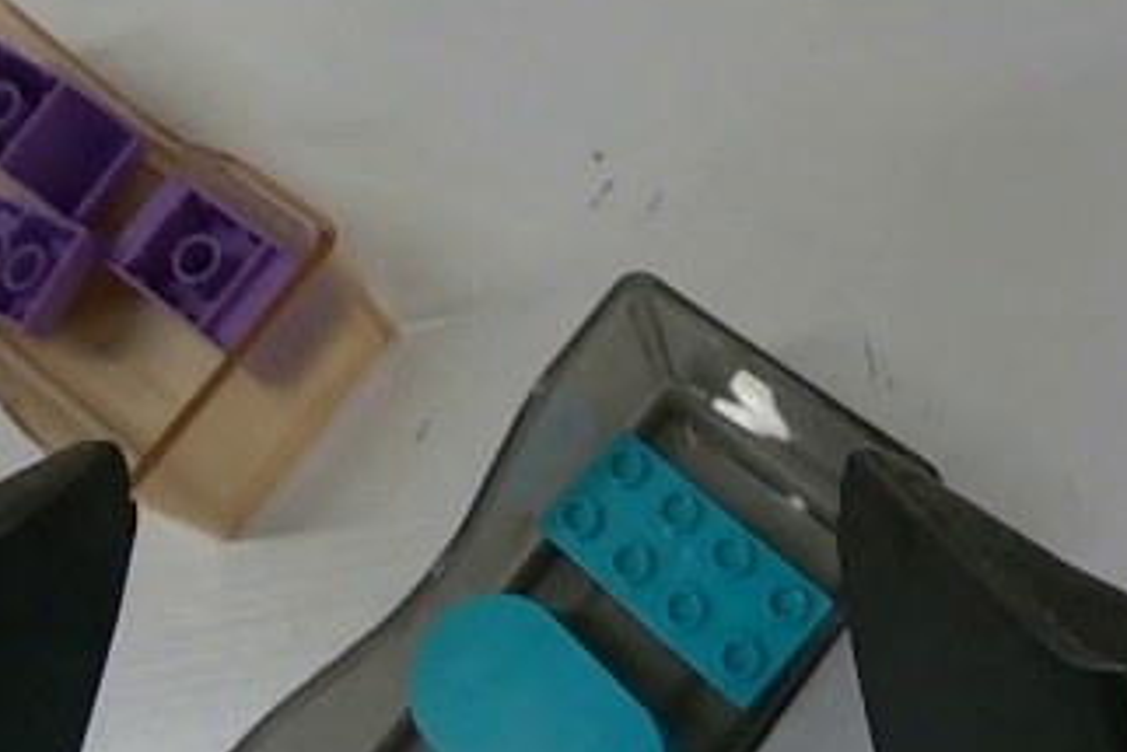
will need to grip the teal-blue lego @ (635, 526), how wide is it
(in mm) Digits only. 30
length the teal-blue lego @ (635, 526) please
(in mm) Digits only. 60
